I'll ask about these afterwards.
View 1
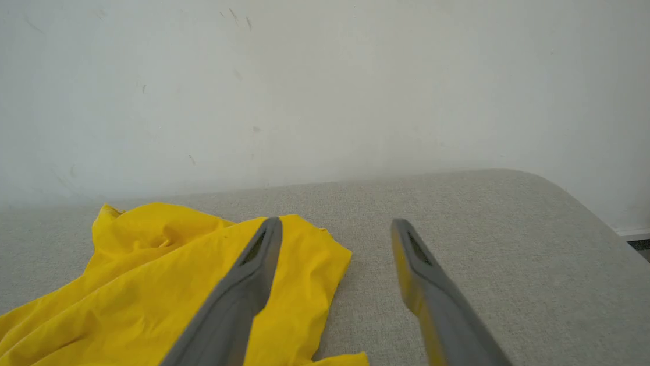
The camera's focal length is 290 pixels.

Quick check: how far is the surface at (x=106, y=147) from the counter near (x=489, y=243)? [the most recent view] I'd say 60 cm.
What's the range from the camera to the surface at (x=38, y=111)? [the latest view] Roughly 47 cm.
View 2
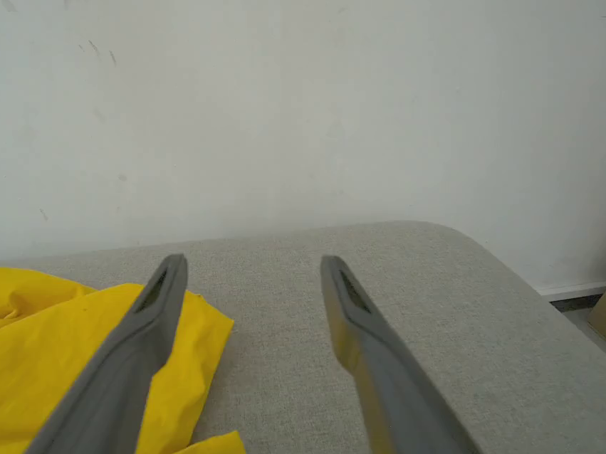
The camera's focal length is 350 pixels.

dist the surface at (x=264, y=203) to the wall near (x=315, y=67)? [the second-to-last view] Best guess: 20 cm.
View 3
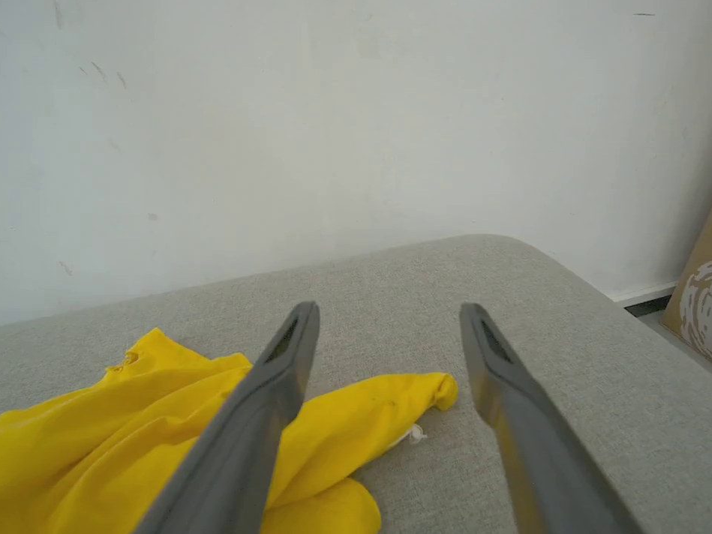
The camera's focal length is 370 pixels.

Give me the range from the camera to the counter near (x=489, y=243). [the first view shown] About 28 cm.
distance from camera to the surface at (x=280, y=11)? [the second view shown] Somewhere near 38 cm.
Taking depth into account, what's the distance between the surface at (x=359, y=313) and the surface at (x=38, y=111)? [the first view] ~59 cm
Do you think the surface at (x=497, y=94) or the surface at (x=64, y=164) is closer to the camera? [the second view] Closer: the surface at (x=64, y=164)
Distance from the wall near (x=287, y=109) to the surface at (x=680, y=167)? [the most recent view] Approximately 62 cm.
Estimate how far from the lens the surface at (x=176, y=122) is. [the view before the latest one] That's 42 cm.
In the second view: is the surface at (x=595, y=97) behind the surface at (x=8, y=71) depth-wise yes
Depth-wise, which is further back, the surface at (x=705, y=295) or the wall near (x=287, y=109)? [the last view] The surface at (x=705, y=295), it's more distant.
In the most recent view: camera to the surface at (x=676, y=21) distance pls Looks like 43 cm.
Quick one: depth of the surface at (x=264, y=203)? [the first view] Somewhere near 38 cm.
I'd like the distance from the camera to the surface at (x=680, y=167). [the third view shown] I'd estimate 55 cm.
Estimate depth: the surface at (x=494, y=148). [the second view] The surface at (x=494, y=148) sits about 54 cm away.
